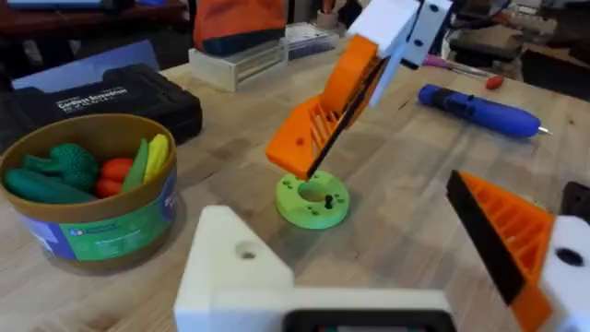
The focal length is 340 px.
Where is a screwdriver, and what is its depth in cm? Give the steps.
Location: (509, 120)
Edges: (482, 124), (488, 100)
Span in pixels = √((488 - 482)² + (124 - 100)²) = 25 px
Physical span ≈ 4.2 cm
Distance from the camera = focal length · physical span / span in pixels = 340 · 4.2 / 25 = 57.1 cm
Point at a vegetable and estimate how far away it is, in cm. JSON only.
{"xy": [70, 165], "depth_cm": 29.8}
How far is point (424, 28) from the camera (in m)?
0.266
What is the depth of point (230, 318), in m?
0.090
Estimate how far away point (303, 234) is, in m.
0.371
